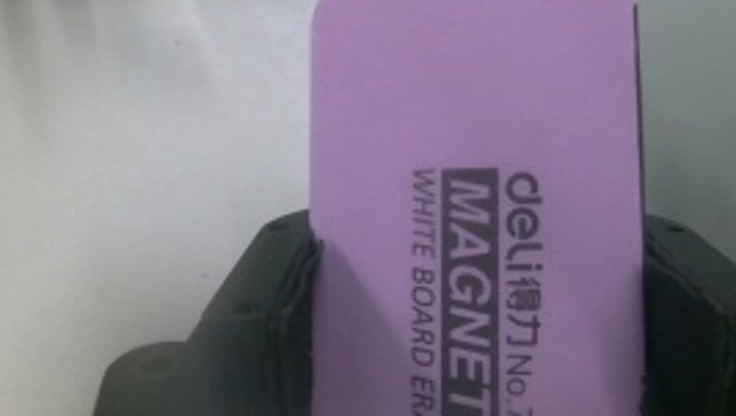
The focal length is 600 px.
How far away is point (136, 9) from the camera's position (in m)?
0.274

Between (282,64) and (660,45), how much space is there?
15.5 cm

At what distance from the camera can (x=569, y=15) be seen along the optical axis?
8.0 cm

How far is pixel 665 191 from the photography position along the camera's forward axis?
0.471 ft

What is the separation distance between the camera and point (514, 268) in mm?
78

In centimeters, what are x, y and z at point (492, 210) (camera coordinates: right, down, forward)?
(1.7, 0.0, 7.9)

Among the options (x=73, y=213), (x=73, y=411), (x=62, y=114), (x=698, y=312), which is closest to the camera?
(x=698, y=312)

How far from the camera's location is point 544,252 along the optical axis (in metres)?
0.077

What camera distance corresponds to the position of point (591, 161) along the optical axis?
0.253ft

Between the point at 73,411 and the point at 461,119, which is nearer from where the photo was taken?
the point at 461,119

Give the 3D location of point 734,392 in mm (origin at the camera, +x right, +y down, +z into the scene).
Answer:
(40, 20, 62)

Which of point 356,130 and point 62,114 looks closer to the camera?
point 356,130

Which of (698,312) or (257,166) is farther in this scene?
(257,166)

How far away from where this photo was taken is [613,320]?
0.075 meters

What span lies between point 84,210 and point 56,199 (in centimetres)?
1.2

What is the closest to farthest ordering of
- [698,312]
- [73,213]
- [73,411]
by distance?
[698,312] → [73,411] → [73,213]

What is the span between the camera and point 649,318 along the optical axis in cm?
7.6

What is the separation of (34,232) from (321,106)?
0.172 m

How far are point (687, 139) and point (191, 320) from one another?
0.155 metres

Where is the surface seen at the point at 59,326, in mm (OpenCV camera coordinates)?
(-99, 38, 200)

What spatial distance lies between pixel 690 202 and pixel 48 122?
0.752 ft

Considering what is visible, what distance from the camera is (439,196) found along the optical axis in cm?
8.1
